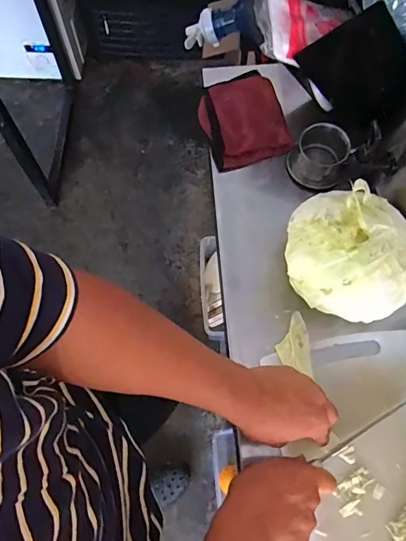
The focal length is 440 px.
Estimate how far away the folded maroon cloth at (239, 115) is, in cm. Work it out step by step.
Opposite edges: (227, 81), (257, 162)
Real span ≈ 14.1 cm
Span in the image = √((257 - 227)² + (162 - 81)²) = 86 px
Distance = focal length × real span / span in the image = 440 × 14.1 / 86 = 72.1 cm
